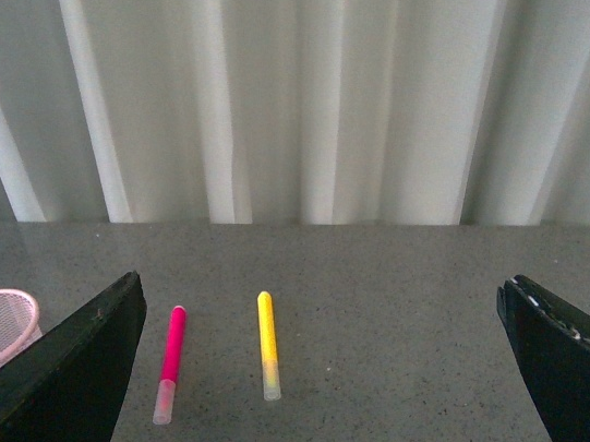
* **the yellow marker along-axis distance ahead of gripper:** 22.6 centimetres
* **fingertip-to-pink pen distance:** 38.9 centimetres
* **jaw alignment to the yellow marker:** 2.0 centimetres left, 28.2 centimetres down
